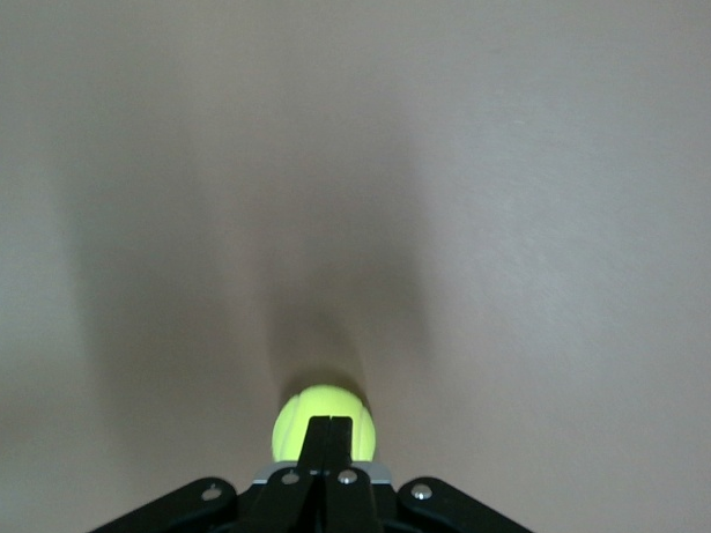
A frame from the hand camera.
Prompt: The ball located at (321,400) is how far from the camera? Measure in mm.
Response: 279 mm

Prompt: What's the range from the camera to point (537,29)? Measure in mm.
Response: 261 mm

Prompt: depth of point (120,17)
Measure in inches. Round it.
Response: 12 in

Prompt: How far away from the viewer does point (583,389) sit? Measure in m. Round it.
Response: 0.28 m

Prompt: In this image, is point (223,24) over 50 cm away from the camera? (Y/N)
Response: N

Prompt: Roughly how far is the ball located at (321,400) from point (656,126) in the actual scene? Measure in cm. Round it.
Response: 25 cm

